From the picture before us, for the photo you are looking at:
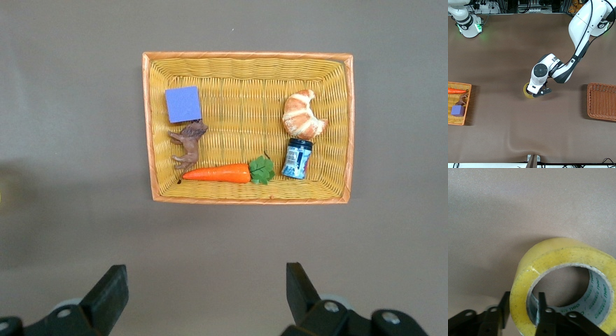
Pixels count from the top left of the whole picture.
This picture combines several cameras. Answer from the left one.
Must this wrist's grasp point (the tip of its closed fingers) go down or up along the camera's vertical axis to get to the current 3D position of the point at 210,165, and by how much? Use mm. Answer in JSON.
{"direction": "up", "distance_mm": 69}

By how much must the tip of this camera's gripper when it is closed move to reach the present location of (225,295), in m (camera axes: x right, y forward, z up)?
(0.011, 0.457, -0.232)

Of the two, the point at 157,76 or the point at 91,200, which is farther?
the point at 91,200

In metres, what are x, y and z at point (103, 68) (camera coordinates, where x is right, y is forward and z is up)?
(-0.252, 0.557, 0.209)

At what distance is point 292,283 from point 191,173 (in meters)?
0.449

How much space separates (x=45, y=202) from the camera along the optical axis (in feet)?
1.943

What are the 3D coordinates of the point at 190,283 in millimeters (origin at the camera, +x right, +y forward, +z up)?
(-80, 616, -262)

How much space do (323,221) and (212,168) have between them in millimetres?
276

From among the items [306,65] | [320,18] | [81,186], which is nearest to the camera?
[306,65]

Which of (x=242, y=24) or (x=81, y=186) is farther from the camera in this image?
(x=81, y=186)

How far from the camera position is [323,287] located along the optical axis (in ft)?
2.039

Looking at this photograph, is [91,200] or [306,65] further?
[91,200]

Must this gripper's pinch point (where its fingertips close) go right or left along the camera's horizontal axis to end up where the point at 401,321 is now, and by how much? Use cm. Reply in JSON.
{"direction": "right", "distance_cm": 7.1}

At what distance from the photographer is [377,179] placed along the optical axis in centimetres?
59.0

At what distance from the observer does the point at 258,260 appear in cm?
61.1

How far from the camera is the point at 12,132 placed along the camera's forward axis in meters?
0.573

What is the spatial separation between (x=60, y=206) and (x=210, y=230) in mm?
336

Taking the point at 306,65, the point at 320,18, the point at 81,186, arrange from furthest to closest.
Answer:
the point at 81,186, the point at 320,18, the point at 306,65

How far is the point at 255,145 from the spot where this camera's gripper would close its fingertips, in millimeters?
434

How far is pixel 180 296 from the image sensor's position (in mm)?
620

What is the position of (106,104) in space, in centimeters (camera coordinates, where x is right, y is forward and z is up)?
(-25.0, 56.7, 13.6)

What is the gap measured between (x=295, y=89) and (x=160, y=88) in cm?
27.4

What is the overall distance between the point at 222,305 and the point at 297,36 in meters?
0.609

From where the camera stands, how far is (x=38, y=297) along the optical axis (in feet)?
2.027

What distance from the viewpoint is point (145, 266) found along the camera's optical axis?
0.610m

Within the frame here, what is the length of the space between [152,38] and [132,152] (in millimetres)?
238

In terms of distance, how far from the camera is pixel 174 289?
61.7cm
